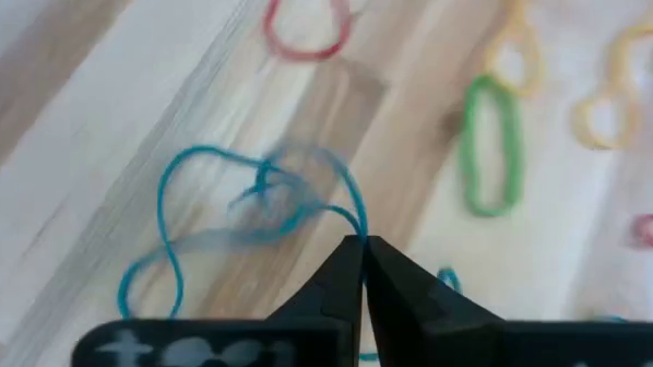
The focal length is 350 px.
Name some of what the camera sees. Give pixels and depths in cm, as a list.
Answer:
- table (146, 286): 15.0 cm

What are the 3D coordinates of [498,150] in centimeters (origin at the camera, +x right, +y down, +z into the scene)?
(9.1, -1.7, 18.4)

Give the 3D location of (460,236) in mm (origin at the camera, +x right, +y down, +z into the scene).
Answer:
(66, 26, 173)

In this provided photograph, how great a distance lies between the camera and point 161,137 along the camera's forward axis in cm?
16.3

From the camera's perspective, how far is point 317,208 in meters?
0.166

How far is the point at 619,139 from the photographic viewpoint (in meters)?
0.196

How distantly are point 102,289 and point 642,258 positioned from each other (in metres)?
0.266

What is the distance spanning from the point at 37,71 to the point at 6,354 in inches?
4.69

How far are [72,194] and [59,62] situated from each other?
0.062 meters

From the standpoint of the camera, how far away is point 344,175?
17.1 centimetres

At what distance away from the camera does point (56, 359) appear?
0.140m

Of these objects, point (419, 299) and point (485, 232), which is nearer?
point (419, 299)

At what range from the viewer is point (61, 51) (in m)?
0.164

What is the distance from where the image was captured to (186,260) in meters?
0.154

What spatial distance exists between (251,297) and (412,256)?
77 millimetres

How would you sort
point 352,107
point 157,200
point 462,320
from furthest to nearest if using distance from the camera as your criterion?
point 352,107
point 157,200
point 462,320

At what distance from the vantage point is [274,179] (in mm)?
166

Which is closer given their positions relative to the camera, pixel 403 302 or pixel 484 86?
pixel 403 302
